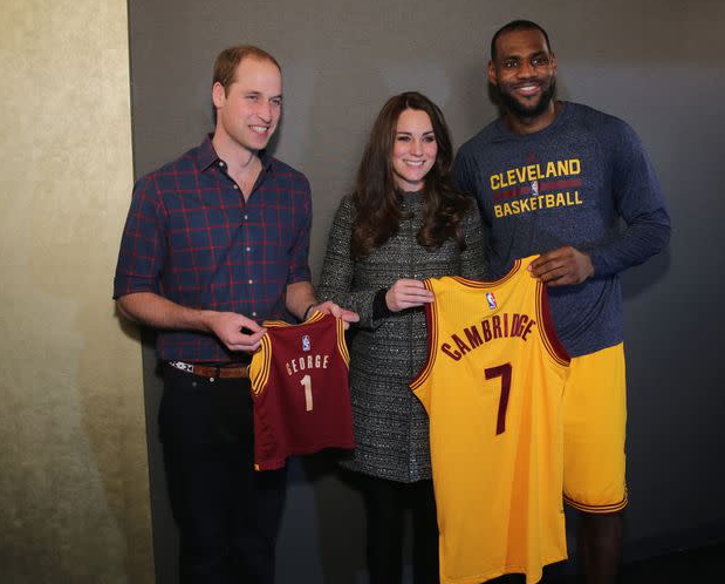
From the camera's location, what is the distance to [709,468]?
3065 millimetres

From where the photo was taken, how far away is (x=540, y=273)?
1993 millimetres

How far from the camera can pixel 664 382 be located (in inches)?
116

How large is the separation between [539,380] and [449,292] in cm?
37

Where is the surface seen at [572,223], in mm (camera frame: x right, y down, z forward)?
(637, -208, 2168)

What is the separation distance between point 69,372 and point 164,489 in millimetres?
508

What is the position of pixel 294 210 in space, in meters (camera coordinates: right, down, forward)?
(-0.21, -0.25, 2.16)

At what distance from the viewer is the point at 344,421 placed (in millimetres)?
2040

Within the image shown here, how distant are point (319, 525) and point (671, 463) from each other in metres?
1.52

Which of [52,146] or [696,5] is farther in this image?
[696,5]

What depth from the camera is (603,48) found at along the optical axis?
269cm

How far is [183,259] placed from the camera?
6.56 ft

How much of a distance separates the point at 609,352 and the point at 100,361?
1.63 metres

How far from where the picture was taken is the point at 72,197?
7.39 ft

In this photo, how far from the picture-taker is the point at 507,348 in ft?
6.66

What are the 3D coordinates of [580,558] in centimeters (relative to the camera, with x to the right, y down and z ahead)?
(73, 89, 239)

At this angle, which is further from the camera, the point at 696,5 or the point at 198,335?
the point at 696,5

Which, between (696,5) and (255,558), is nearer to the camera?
(255,558)

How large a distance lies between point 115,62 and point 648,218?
170 cm

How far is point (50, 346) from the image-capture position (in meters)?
2.31

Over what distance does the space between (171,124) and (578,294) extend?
4.54 feet
